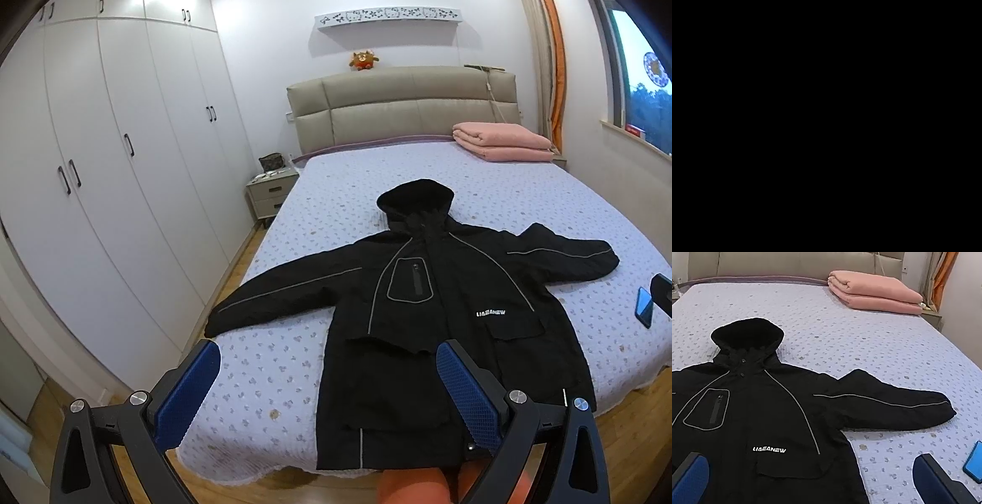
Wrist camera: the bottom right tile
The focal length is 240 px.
How far from the camera would you say the blue phone at pixel 979,461 is? 608 millimetres
depth of pixel 855,422 665 millimetres
Depth reading at pixel 816,328? 1208 millimetres
Does the camera see pixel 873,470 at a greater distance than pixel 777,263? No
nearer the camera? pixel 862,498 or the folded pink blanket at pixel 873,291 Pixel 862,498
how far away is pixel 879,398 from the camera in this shot 772 millimetres
How distant is the folded pink blanket at pixel 873,291 from the blue phone at pixel 979,461? 1311 millimetres
How far is pixel 752,255 from me, looking through this camera? 1780 millimetres
